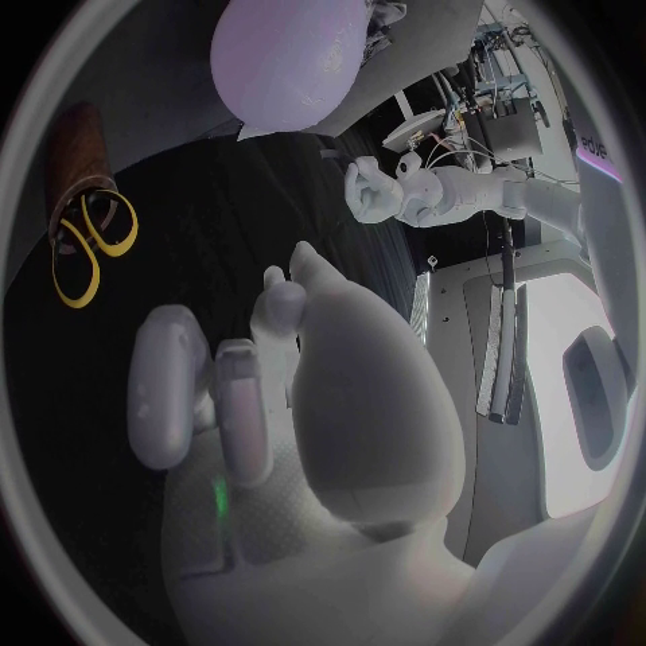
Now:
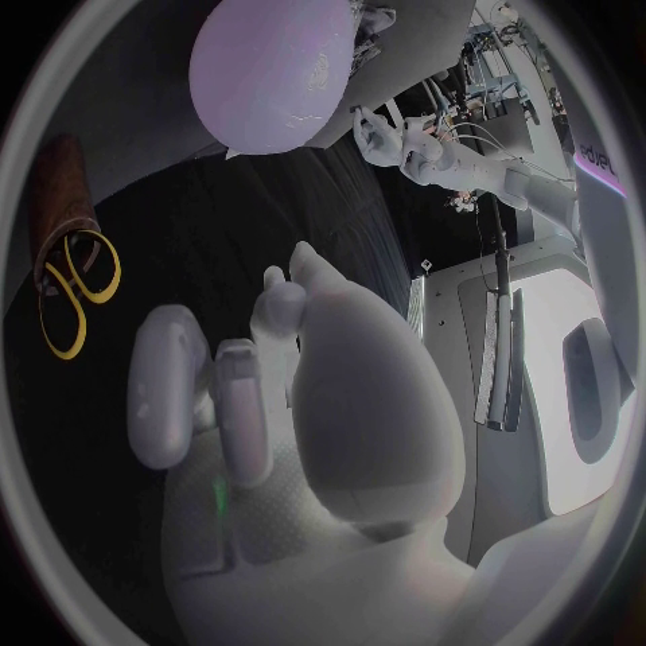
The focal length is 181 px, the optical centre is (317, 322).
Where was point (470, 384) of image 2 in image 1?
[472, 381]
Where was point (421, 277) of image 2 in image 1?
[427, 273]
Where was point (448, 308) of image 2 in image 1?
[453, 306]
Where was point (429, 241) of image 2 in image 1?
[436, 237]
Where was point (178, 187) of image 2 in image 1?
[187, 170]
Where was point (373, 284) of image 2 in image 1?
[378, 276]
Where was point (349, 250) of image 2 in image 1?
[355, 241]
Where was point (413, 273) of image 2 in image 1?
[419, 269]
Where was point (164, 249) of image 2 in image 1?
[173, 229]
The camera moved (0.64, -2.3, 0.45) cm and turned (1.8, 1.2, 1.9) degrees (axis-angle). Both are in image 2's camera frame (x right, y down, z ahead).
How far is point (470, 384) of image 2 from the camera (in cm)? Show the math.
In image 1: (472, 381)
Lens distortion: too large to triangulate
Depth ≈ 120.7 cm
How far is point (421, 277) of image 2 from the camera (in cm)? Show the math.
In image 1: (427, 273)
Lens distortion: too large to triangulate
Depth ≈ 258.0 cm
